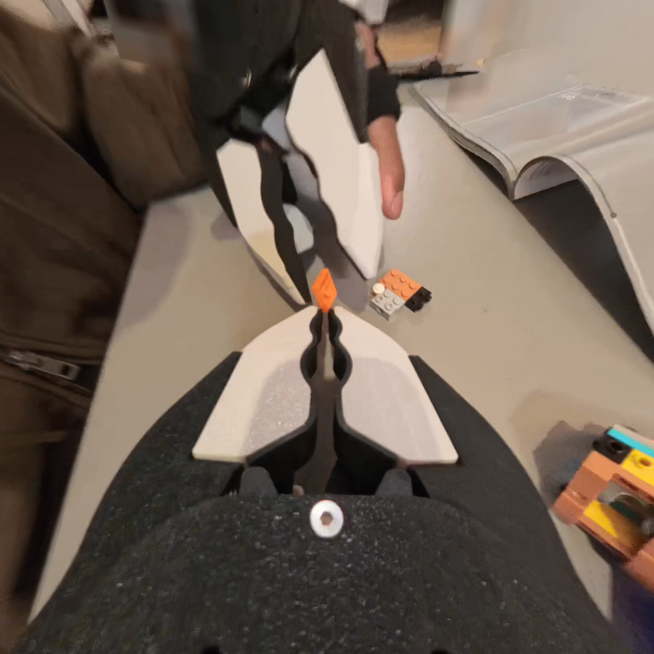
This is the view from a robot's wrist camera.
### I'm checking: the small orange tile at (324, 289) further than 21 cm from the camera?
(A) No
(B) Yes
A

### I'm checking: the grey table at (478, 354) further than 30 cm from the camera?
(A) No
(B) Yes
A

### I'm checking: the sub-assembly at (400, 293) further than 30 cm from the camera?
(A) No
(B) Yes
A

